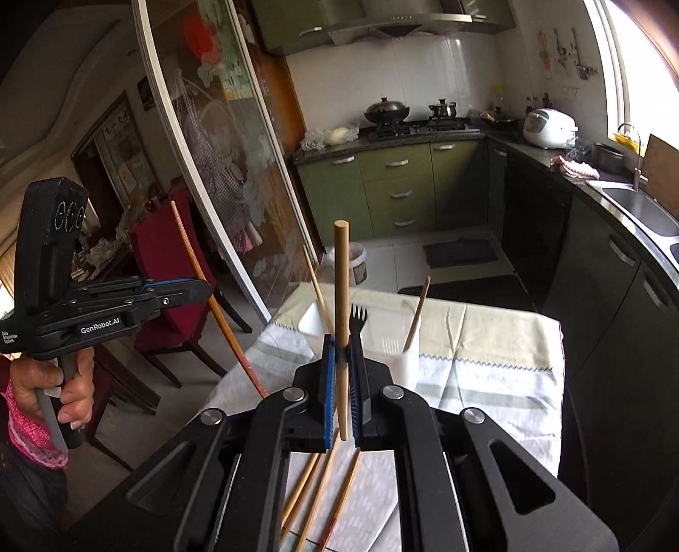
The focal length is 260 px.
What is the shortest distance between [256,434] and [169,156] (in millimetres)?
3009

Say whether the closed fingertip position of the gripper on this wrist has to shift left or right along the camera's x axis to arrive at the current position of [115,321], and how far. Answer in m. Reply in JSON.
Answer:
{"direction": "left", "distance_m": 0.123}

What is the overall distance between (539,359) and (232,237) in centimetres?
100.6

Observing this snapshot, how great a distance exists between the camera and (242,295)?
1.925 metres

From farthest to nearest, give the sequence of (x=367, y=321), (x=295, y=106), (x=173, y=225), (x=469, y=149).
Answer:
1. (x=295, y=106)
2. (x=469, y=149)
3. (x=173, y=225)
4. (x=367, y=321)

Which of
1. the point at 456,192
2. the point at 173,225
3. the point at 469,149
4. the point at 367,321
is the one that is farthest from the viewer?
the point at 456,192

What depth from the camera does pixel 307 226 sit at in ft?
5.835

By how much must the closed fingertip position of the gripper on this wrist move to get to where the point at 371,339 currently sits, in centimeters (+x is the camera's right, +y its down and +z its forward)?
(4.4, 4.3, 21.4)

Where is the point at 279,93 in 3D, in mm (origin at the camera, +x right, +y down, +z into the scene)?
(-412, -1323, 1473)

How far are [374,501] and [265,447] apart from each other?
0.322 m

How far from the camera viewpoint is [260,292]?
1.101 metres

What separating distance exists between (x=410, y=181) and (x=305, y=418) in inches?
67.79

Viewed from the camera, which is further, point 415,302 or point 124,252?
point 124,252

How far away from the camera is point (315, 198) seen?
5.713ft

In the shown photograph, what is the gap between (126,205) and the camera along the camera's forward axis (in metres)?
2.608

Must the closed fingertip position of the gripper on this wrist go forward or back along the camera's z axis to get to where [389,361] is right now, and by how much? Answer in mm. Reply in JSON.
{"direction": "forward", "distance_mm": 139}

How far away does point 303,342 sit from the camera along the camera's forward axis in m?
0.508

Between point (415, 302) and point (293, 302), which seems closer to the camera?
point (415, 302)

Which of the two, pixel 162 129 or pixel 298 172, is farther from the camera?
pixel 162 129

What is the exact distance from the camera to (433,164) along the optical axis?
1468 mm

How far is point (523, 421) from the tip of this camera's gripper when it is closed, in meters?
0.347

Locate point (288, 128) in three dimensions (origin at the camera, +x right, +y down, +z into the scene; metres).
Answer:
(-0.347, -1.078, 1.613)

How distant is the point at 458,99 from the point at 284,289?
1.927 metres

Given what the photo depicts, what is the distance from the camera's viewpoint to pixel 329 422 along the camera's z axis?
0.074m

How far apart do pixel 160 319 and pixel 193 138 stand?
0.936 meters

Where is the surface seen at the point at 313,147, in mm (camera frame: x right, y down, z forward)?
(-168, -931, 1672)

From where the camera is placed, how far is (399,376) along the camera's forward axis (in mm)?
287
